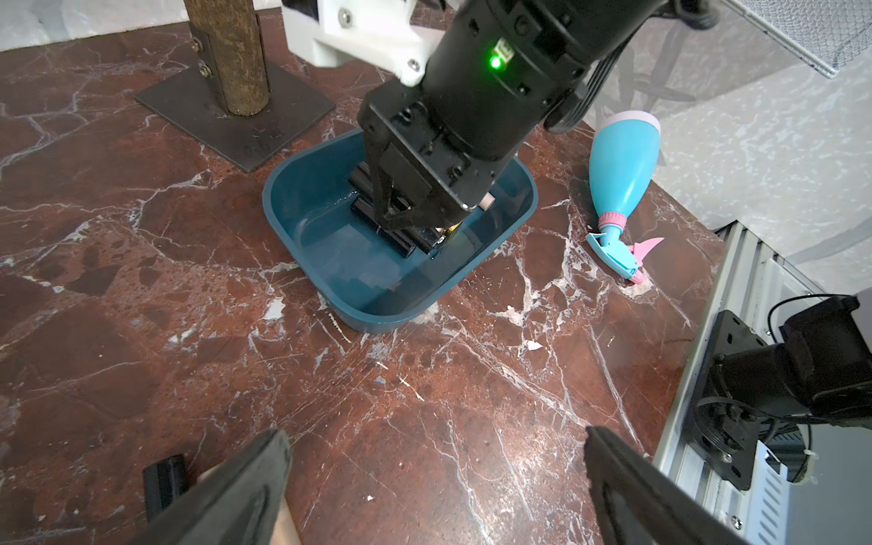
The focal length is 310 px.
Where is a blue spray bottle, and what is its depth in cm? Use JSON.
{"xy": [625, 150], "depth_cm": 40.2}
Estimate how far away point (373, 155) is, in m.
0.167
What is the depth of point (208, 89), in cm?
34.1
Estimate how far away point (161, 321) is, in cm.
23.6
